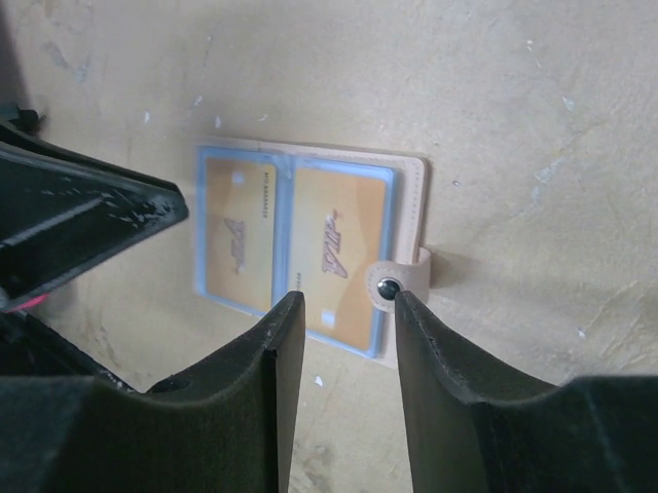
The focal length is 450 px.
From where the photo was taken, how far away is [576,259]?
16.8cm

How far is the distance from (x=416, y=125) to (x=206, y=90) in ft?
0.462

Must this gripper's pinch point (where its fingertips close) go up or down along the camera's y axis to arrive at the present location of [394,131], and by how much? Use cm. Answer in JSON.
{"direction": "up", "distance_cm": 7.0}

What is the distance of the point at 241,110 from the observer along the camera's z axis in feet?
0.850

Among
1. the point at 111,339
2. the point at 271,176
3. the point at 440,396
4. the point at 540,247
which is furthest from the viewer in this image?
the point at 111,339

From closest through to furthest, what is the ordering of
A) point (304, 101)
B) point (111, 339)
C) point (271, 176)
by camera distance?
1. point (304, 101)
2. point (271, 176)
3. point (111, 339)

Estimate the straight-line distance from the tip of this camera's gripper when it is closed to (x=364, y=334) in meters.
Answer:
0.083

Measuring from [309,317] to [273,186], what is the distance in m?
0.076

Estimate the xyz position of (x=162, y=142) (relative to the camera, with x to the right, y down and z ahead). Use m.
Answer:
(-0.110, -0.069, 0.304)

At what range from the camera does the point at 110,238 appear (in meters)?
0.204

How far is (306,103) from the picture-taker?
231 mm

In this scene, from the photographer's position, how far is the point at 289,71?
0.235 meters

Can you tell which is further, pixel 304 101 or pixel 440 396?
pixel 304 101

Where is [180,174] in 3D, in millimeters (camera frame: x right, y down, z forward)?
(-97, -47, 299)

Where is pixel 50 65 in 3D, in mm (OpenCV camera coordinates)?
(-224, -147, 373)

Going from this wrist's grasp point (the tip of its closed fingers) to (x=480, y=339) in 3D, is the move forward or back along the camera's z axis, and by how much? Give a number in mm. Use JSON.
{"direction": "forward", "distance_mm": 47}

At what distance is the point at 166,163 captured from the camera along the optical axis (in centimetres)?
30.6

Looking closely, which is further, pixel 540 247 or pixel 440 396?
pixel 540 247

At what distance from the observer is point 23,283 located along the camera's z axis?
0.190 m

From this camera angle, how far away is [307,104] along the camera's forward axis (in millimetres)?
231

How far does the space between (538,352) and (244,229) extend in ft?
0.571

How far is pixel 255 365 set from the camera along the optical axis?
0.085 meters

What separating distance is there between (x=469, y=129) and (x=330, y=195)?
0.076m

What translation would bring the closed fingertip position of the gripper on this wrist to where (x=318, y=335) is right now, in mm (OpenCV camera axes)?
(-13, 32, 100)

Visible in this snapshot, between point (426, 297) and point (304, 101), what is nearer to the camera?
point (426, 297)

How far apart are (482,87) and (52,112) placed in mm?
358

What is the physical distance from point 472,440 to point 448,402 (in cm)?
1.2
